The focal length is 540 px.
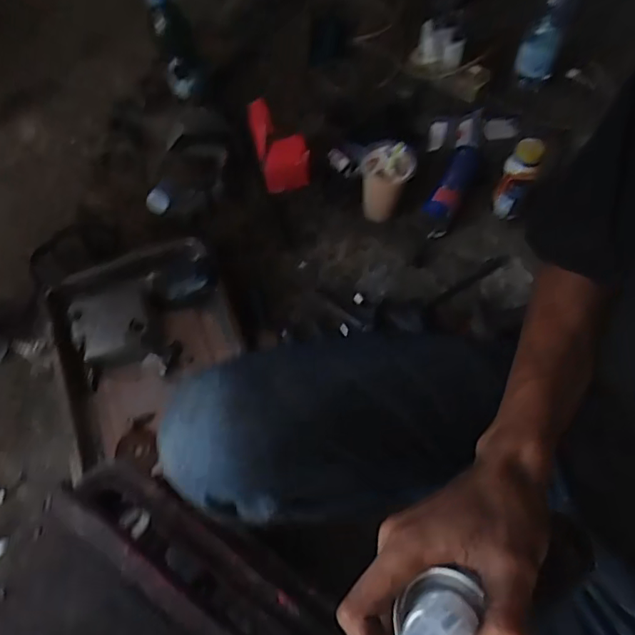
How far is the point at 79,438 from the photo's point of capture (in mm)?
742

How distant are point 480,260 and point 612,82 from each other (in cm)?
51.3

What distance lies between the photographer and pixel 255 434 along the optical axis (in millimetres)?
356

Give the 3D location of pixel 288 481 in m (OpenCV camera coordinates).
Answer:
(-0.019, 0.110, 0.365)

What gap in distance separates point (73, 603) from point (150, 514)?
87 mm

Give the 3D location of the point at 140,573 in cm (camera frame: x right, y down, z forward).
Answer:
(-14.4, 20.8, 43.9)

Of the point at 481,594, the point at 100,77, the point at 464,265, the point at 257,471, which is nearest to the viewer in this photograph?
the point at 481,594

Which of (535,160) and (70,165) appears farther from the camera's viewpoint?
(70,165)

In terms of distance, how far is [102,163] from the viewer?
0.92 m

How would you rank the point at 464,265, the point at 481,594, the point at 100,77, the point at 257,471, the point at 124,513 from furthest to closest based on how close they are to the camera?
the point at 100,77, the point at 464,265, the point at 124,513, the point at 257,471, the point at 481,594

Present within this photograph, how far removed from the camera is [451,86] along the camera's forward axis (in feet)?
3.21

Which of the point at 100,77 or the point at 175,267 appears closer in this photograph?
the point at 175,267

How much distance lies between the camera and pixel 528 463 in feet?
1.07

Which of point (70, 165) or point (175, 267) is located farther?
point (70, 165)

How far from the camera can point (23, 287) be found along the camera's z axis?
90.9 centimetres

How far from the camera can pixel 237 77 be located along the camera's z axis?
102.4 cm

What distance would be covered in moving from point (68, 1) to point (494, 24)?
0.90 metres

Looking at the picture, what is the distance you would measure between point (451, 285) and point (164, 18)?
0.62 meters

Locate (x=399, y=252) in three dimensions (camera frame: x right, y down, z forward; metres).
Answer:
(0.132, -0.104, 0.872)

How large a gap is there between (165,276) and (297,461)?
0.53 meters

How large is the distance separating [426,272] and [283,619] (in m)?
0.56

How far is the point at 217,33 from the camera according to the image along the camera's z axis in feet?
3.46

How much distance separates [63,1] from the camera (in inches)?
46.32
